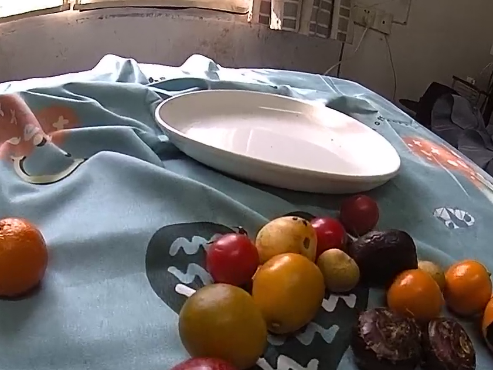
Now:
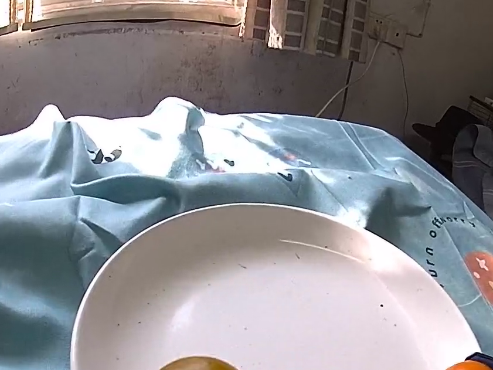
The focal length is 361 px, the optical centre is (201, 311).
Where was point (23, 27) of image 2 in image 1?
[73, 8]
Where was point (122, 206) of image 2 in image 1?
[173, 92]
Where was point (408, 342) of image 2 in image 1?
[350, 153]
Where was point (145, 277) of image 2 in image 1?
[190, 110]
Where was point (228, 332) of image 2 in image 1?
[237, 134]
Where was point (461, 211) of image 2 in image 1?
[408, 122]
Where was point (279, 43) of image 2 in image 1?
[278, 25]
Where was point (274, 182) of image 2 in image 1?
[266, 87]
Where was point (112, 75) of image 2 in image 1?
[144, 51]
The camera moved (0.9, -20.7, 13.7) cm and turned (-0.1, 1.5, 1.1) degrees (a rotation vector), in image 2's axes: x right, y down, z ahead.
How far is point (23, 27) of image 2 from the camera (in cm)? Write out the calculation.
In image 1: (73, 8)
Lens distortion: too large to triangulate
Estimated depth ≈ 55.9 cm
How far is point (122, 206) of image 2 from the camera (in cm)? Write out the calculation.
In image 1: (173, 92)
Lens distortion: too large to triangulate
Estimated depth ≈ 27.8 cm
